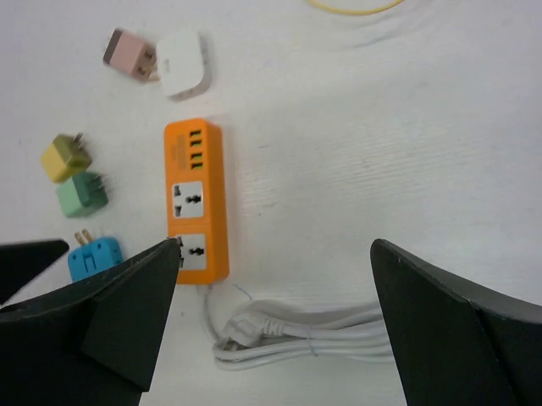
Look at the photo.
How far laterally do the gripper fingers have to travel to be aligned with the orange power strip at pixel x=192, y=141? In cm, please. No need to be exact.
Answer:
8 cm to the left
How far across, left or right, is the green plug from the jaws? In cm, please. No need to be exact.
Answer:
21 cm to the left
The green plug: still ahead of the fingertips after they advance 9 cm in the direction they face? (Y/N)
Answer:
Y
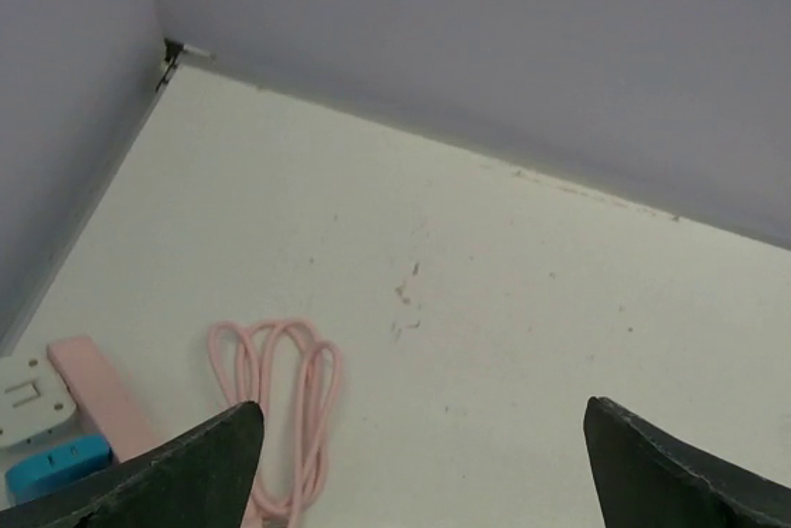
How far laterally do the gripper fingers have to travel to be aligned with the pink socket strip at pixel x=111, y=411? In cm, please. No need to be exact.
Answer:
24 cm to the left
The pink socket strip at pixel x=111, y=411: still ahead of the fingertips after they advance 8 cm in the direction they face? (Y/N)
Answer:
Y
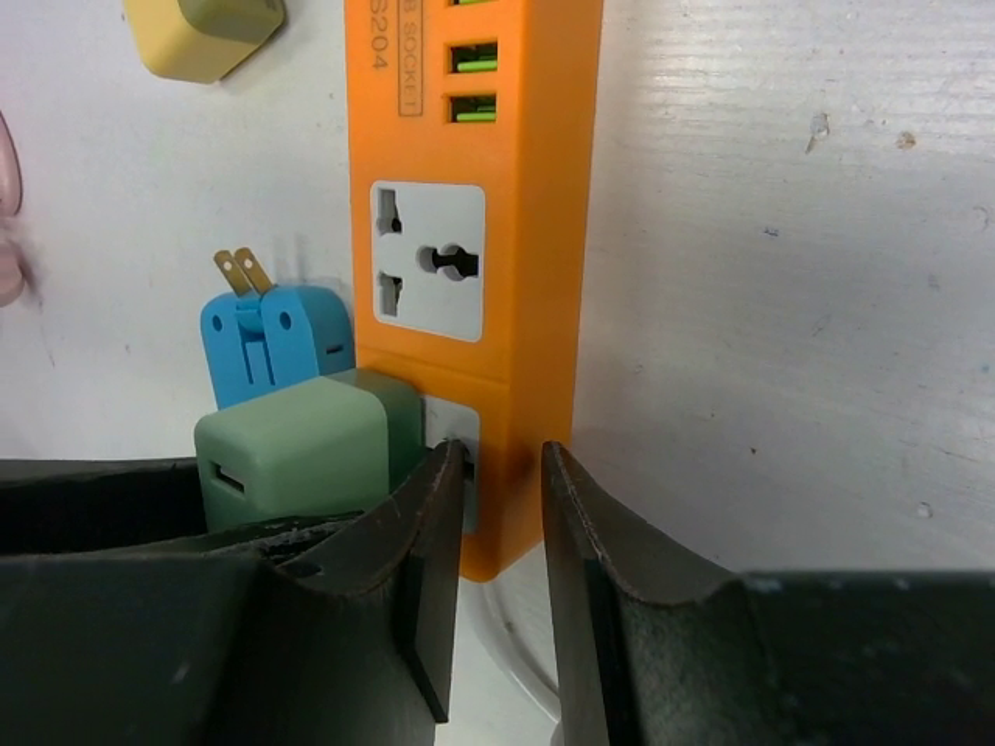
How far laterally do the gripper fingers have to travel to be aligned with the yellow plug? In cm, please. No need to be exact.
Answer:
9 cm to the left
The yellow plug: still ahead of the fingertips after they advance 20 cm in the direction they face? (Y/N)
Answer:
N
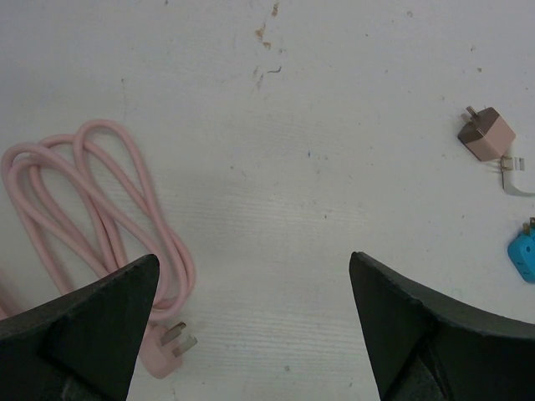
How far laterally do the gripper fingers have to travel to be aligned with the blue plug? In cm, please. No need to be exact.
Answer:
28 cm to the right
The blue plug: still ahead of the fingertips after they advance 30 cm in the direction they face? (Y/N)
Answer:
N
